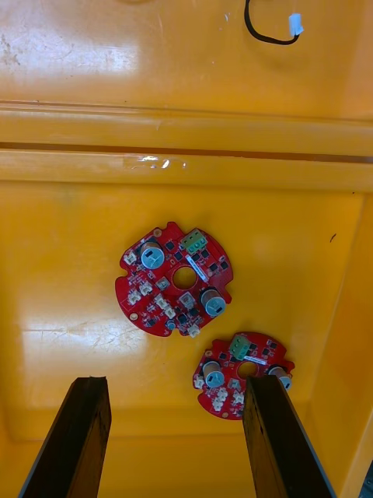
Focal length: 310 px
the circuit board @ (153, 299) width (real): 9.0 cm.
